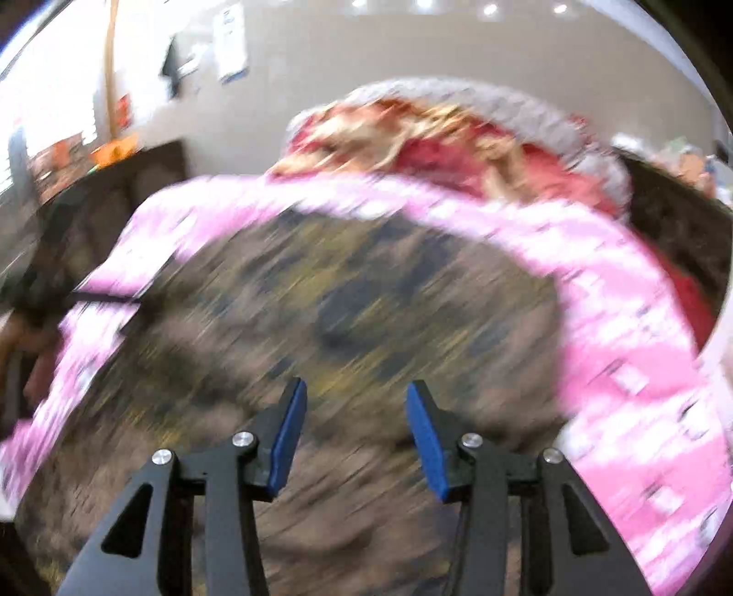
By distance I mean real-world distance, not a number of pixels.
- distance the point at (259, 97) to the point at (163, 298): 139 cm
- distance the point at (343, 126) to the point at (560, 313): 67 cm
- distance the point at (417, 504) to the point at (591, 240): 42 cm
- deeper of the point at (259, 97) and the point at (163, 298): the point at (259, 97)
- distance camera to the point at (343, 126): 62 cm
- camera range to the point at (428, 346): 21 cm
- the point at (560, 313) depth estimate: 22 cm
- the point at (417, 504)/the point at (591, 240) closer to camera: the point at (417, 504)
